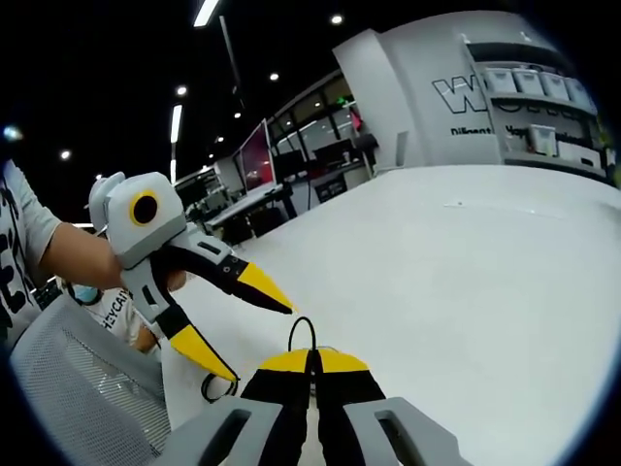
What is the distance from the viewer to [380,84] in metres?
1.71

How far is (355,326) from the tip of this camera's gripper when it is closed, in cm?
7.1

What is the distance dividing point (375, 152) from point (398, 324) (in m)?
2.61

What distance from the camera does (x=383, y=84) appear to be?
1.68 m

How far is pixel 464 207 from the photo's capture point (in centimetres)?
33.2

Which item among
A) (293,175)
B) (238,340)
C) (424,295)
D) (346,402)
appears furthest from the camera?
(293,175)

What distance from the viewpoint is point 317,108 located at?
11.105 feet

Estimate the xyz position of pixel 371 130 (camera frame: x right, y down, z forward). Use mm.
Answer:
(731, -1461, 2214)

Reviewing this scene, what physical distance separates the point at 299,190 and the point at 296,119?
9.349 ft

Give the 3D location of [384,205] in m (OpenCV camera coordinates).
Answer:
(0.182, -0.105, 0.493)

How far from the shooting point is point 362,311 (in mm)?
200

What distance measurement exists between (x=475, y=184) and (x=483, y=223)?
28.6cm

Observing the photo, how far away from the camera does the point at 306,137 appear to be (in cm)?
393.4

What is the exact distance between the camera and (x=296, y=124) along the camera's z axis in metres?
3.90

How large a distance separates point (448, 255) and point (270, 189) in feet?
1.84

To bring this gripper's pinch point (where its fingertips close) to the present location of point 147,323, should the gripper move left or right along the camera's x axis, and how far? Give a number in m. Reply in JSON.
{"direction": "left", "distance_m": 0.120}

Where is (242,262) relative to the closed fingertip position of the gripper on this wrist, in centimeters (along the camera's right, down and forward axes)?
(-6.2, -4.9, 3.6)

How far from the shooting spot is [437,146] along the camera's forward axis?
1.62m

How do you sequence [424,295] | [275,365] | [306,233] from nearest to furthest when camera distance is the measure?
[275,365] < [424,295] < [306,233]

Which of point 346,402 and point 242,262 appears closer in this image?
point 346,402

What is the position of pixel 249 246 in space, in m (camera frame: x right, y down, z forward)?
(-0.175, -0.002, 0.551)

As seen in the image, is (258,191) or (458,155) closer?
(258,191)

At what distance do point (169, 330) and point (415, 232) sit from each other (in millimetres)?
345

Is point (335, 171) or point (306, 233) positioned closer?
point (306, 233)

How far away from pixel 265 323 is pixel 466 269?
0.25m

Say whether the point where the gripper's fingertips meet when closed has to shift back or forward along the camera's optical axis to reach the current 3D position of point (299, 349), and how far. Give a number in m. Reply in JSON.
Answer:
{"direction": "forward", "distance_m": 0.054}

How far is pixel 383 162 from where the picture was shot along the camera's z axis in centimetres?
229.8
